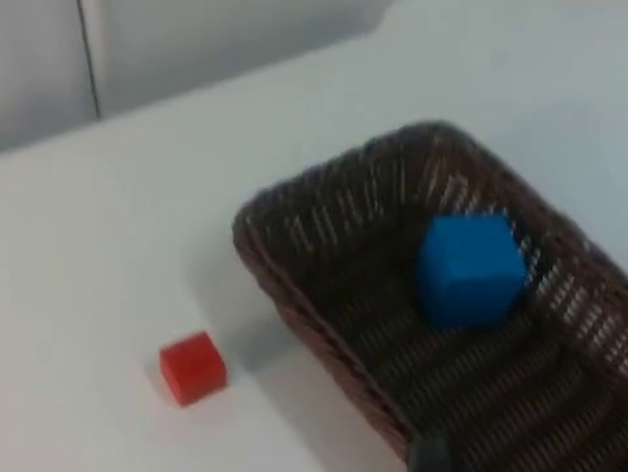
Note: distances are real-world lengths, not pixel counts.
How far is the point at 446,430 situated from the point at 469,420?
1.6 cm

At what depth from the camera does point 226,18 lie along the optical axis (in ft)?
2.16

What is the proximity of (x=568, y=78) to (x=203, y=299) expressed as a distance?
0.39m

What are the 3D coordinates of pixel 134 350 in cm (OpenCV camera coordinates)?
(-11.0, 7.1, 49.7)

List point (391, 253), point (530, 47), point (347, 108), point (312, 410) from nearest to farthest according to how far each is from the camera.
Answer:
point (312, 410), point (391, 253), point (347, 108), point (530, 47)

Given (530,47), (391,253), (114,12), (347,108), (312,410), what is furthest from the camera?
(530,47)

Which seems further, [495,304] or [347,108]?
[347,108]

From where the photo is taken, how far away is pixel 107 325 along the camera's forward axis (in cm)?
50.6

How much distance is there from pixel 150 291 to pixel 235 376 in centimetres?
8.4

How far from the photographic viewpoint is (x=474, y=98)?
67.8cm

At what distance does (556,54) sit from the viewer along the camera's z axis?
72.8cm

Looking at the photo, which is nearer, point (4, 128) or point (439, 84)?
point (4, 128)

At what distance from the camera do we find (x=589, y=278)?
48.5 cm

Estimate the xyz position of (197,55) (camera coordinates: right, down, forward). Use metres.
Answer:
(-0.095, -0.147, 0.669)

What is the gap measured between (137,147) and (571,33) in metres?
0.42

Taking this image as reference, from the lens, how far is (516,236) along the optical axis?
518mm

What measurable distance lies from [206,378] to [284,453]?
0.205ft

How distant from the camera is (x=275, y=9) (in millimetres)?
684

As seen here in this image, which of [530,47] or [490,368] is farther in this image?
[530,47]

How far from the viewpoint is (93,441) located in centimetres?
45.7

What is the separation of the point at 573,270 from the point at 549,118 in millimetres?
218

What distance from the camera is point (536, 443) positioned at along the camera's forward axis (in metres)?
0.46

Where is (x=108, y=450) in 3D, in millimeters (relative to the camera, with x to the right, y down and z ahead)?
(-116, 121, 454)
